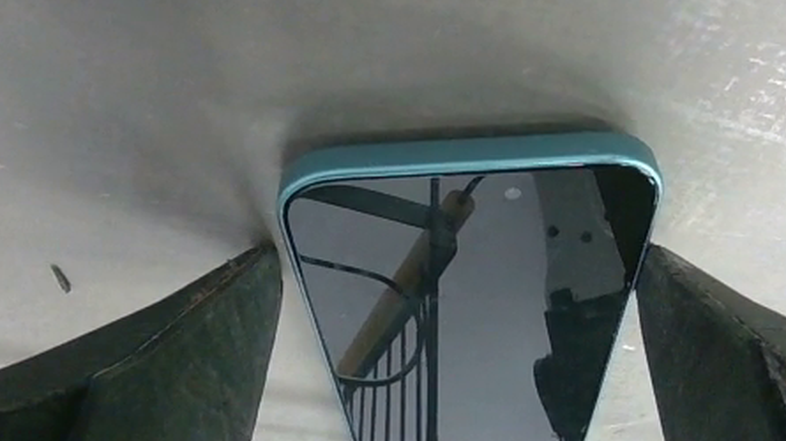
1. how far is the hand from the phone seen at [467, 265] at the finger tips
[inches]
0.3
